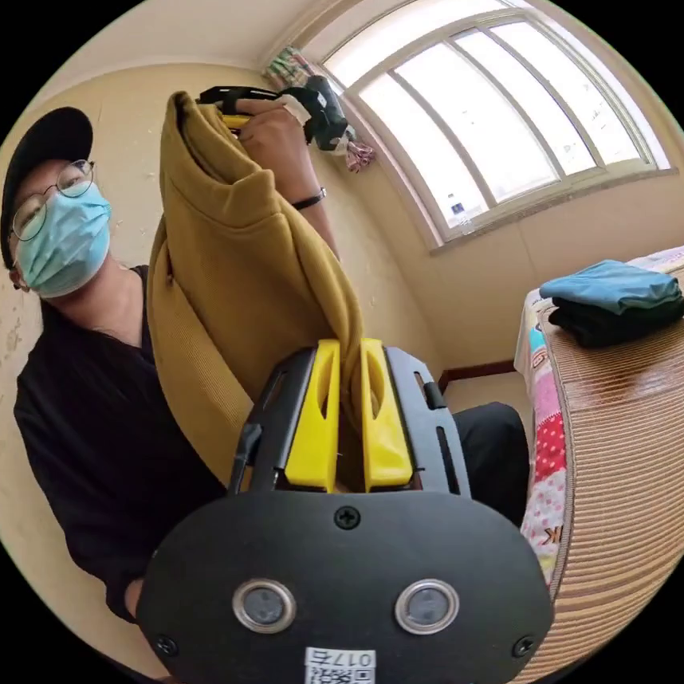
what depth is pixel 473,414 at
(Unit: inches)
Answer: Depth: 14 inches.
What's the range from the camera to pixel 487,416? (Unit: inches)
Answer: Roughly 13 inches from the viewpoint.
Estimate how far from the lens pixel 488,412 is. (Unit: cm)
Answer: Pixel 488,412 sits about 34 centimeters away.
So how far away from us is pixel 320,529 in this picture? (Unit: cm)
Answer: Its depth is about 4 centimeters.
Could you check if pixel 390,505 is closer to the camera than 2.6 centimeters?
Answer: No.
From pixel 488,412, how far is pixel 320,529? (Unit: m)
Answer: Just about 0.42 meters.
